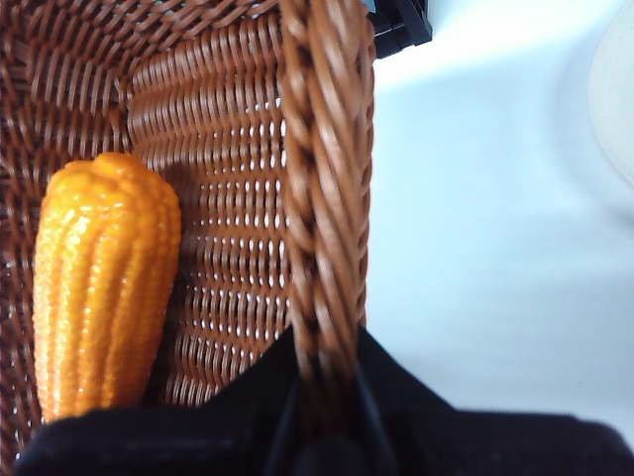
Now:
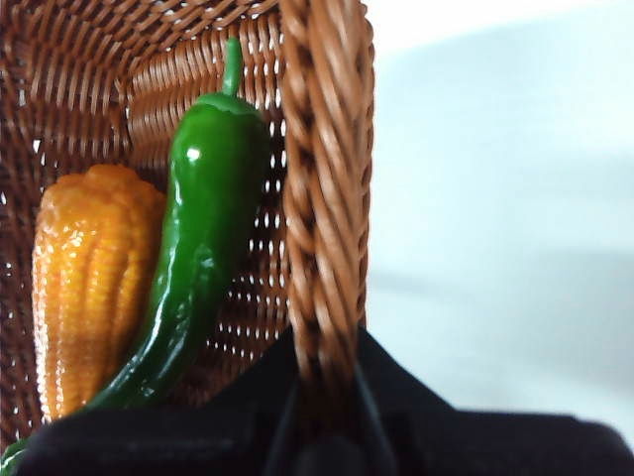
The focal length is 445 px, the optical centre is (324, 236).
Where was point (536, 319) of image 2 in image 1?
hidden
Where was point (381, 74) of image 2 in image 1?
hidden
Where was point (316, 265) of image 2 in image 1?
moved
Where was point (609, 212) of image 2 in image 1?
[414, 338]
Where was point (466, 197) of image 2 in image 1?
hidden
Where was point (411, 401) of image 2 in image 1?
on the gripper
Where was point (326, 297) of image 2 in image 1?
moved
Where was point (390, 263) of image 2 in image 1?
hidden
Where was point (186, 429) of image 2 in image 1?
on the gripper
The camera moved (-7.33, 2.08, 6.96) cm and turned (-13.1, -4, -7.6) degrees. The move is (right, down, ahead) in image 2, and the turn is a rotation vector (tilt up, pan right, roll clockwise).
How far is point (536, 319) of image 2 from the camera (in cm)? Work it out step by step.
Match in image 1: hidden, so can't triangulate
Depth ≈ 24.5 cm
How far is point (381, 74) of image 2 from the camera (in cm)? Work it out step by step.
Match in image 1: hidden, so can't triangulate
Depth ≈ 34.4 cm
